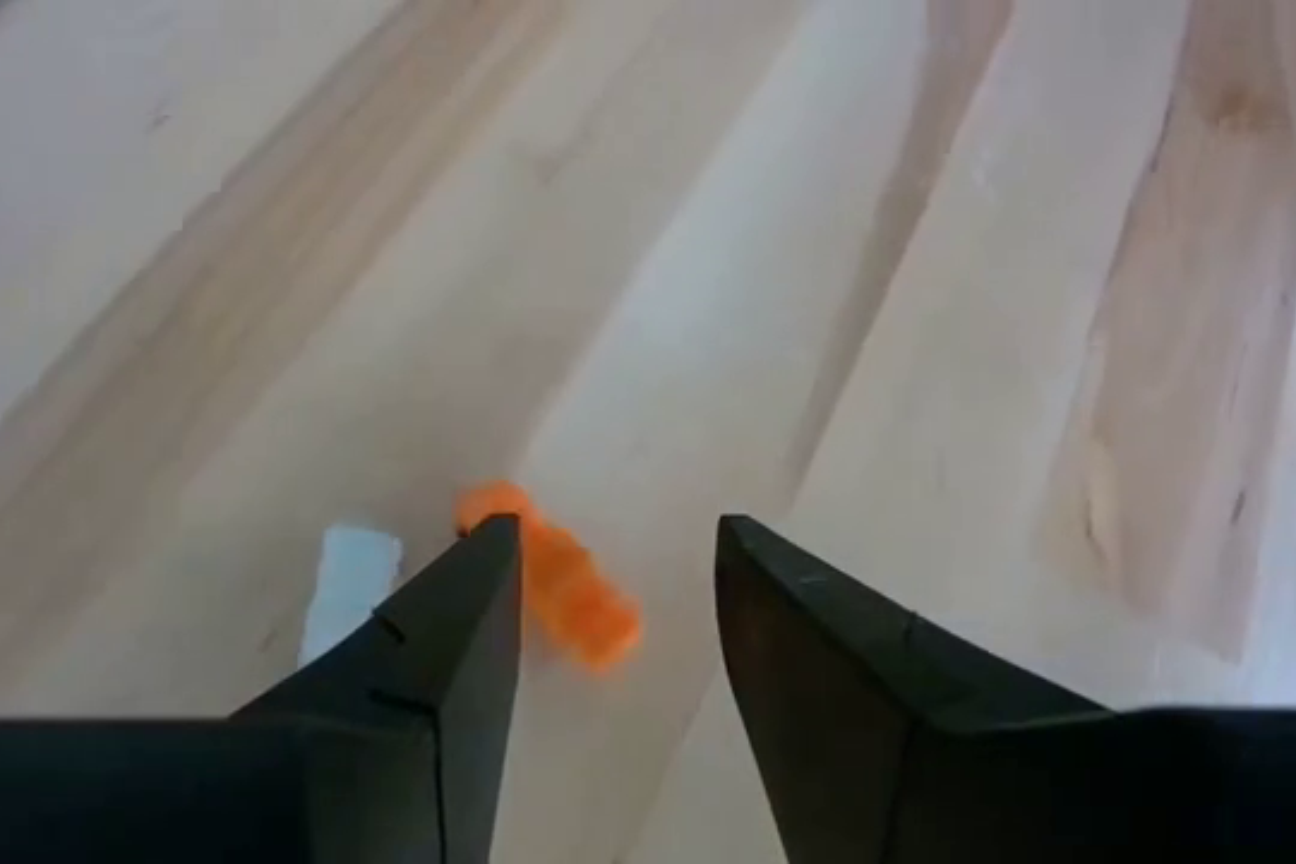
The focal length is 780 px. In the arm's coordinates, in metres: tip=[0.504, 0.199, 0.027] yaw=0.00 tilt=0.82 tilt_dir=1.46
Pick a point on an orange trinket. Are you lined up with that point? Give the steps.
Orange trinket: at (565, 584)
Where the gripper would land if it went straight down: (611, 596)
Error right in the picture ~ -0.007 m
Error up in the picture ~ 0.002 m
Picture right, in the arm's axes = (cos(yaw), sin(yaw)) = (cos(0.00), sin(0.00)) = (1.000, 0.000)
Picture up, in the arm's axes = (-sin(yaw), cos(yaw)) = (0.000, 1.000)
Move = error right * picture right + error up * picture up = -0.007 * (1.000, 0.000) + 0.002 * (0.000, 1.000) = (-0.007, 0.002) m
New position = tip + move = (0.504, 0.199) + (-0.007, 0.002) = (0.497, 0.201) m
Distance to move = sqrt((-0.007)**2 + 0.002**2) = 0.007 m
Lined up (within 0.02 m)? 0.007 < 0.02, so yes
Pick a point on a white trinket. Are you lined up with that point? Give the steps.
White trinket: at (351, 589)
Where the gripper would land if it went straight down: (611, 596)
Error right in the picture ~ -0.039 m
Error up in the picture ~ -0.002 m
Picture right, in the arm's axes = (cos(yaw), sin(yaw)) = (cos(0.00), sin(0.00)) = (1.000, 0.000)
Picture up, in the arm's axes = (-sin(yaw), cos(yaw)) = (0.000, 1.000)
Move = error right * picture right + error up * picture up = -0.039 * (1.000, 0.000) + (-0.002) * (0.000, 1.000) = (-0.039, -0.002) m
New position = tip + move = (0.504, 0.199) + (-0.039, -0.002) = (0.465, 0.197) m
Distance to move = sqrt((-0.039)**2 + (-0.002)**2) = 0.039 m
Lined up (within 0.02 m)? 0.039 >= 0.02, so no
